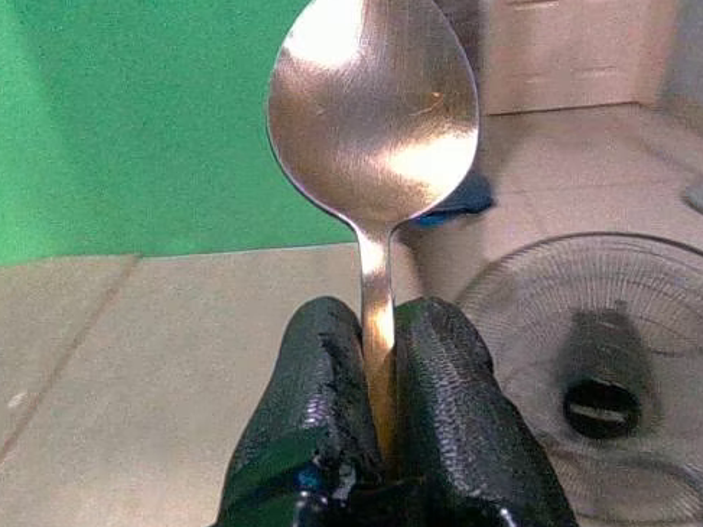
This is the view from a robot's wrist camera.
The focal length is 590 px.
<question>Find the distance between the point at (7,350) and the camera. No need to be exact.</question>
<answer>about 0.37 m</answer>
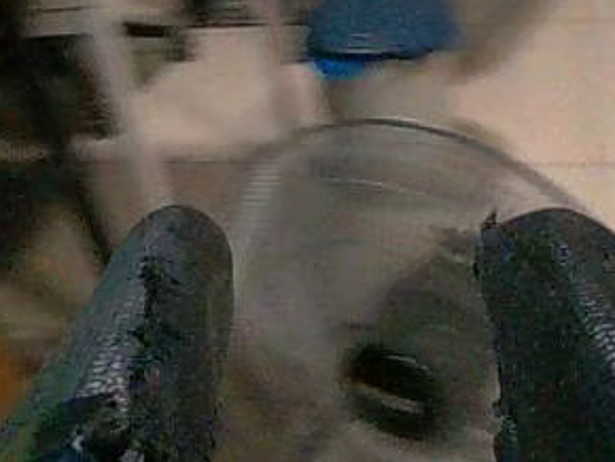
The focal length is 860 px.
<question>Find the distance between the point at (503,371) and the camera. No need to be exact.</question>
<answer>about 0.09 m</answer>
